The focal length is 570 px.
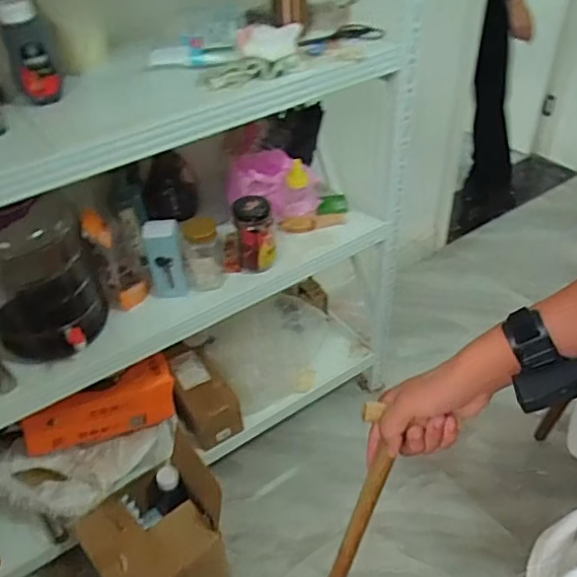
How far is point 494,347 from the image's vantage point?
551 mm

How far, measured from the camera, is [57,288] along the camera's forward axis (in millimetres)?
1013

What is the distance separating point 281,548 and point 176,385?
0.51 meters

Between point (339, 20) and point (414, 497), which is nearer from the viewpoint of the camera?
point (339, 20)

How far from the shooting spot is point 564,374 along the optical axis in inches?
19.91

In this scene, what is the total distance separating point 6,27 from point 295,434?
1253mm

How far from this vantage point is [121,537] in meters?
1.23

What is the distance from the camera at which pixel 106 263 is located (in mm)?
1151

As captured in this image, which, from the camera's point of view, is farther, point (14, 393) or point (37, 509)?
point (37, 509)

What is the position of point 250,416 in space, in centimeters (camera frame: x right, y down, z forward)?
(-10.2, 35.1, 154.9)

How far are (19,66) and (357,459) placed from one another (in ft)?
4.38

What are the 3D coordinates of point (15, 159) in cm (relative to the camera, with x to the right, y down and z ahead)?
(-39.0, -18.3, 83.5)

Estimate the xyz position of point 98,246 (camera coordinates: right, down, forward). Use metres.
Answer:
(-0.369, -0.079, 1.124)

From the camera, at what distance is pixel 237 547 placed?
1.46 m

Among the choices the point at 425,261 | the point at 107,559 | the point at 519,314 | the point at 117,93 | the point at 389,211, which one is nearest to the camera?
the point at 519,314

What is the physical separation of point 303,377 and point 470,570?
0.66 meters

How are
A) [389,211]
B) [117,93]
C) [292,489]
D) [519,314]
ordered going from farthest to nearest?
[292,489] > [389,211] > [117,93] > [519,314]

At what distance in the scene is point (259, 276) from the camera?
1.28 metres

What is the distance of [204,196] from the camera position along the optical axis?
139.8 cm

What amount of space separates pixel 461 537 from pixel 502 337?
1.15 metres

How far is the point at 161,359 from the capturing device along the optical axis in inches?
52.93

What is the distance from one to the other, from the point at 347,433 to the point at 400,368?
0.42m

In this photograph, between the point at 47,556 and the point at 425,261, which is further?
the point at 425,261
